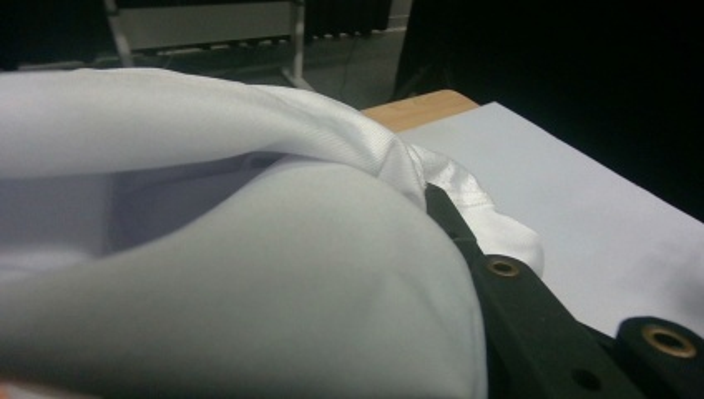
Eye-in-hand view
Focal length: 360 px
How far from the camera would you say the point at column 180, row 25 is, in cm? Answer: 144.9 centimeters from the camera.
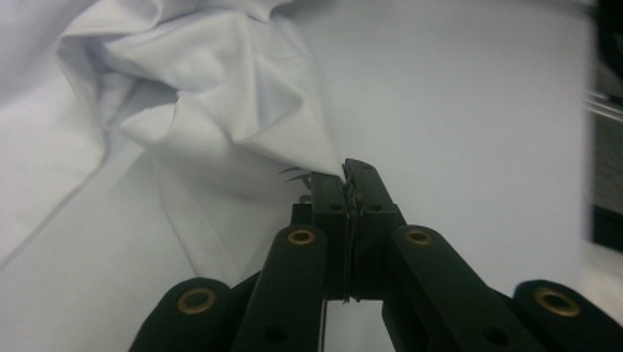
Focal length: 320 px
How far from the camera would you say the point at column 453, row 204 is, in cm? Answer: 14.5 centimeters from the camera.
